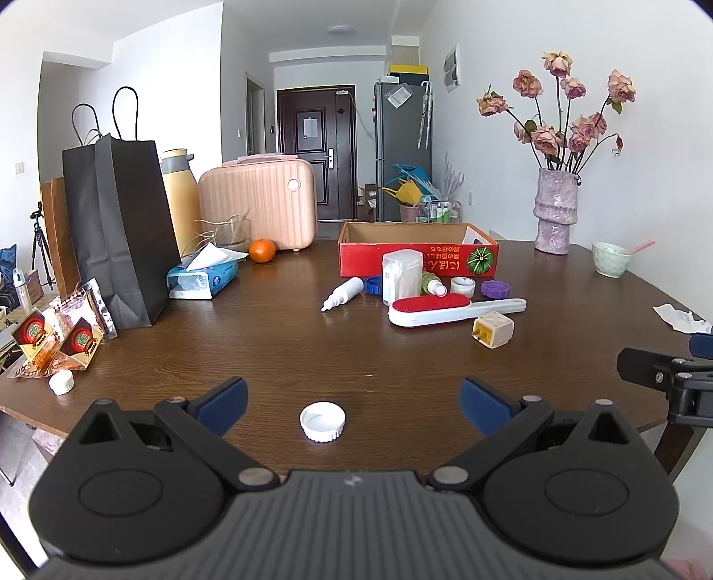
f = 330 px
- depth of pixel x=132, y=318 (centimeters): 46.8
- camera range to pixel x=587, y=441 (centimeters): 6.2
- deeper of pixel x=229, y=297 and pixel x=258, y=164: pixel x=258, y=164
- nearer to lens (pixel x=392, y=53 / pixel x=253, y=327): pixel x=253, y=327
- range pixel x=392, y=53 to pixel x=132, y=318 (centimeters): 404.5
